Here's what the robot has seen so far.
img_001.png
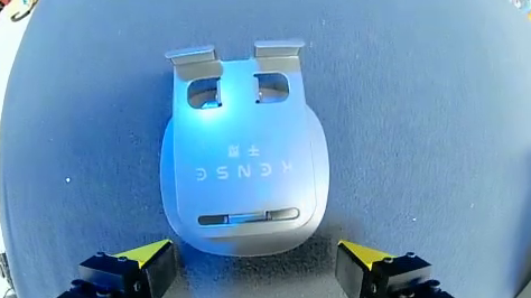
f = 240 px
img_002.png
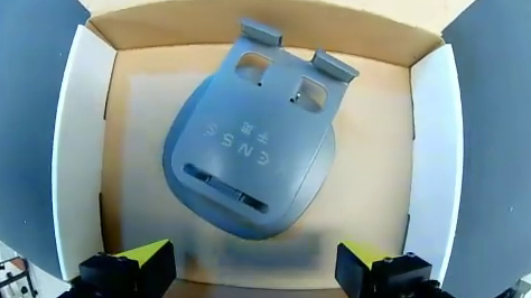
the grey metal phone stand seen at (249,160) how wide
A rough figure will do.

0.08 metres

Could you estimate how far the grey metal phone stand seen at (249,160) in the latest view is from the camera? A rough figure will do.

0.10 metres

